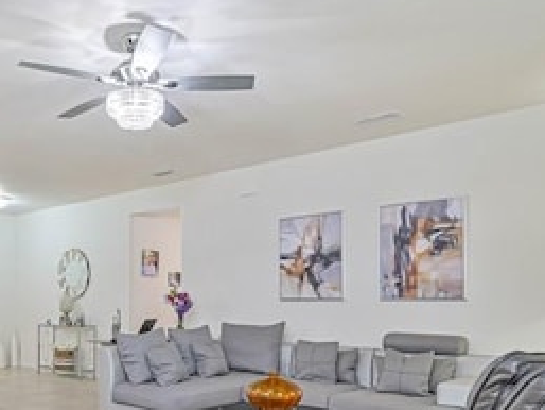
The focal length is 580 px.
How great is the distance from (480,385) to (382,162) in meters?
3.94

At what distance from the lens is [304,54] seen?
12.0ft

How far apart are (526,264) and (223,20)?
3.14 m

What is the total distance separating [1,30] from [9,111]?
1354 mm

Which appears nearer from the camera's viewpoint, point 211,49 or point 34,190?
point 211,49

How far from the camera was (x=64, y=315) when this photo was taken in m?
8.08

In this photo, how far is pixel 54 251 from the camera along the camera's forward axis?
335 inches

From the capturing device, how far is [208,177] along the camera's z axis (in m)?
6.93

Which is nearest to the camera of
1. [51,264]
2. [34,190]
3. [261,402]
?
[261,402]

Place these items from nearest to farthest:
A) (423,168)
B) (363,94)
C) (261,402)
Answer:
(261,402), (363,94), (423,168)

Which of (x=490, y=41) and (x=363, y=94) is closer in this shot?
(x=490, y=41)

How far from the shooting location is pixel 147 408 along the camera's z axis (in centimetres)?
459

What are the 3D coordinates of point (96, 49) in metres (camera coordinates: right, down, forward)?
(-1.01, -0.86, 3.28)

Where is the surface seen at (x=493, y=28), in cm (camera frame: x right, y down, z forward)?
(107, -87, 358)

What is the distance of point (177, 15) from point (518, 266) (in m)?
3.35

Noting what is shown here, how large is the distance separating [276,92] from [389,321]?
7.93 feet

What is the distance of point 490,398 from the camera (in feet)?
6.05

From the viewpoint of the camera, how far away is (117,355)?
4.90 m

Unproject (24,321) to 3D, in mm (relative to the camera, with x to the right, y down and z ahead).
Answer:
(-4061, 1875, 8677)

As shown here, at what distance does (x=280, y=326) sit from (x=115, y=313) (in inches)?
113

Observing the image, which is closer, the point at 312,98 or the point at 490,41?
the point at 490,41

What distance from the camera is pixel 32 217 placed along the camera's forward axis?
349 inches

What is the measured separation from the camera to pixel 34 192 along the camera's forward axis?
287 inches
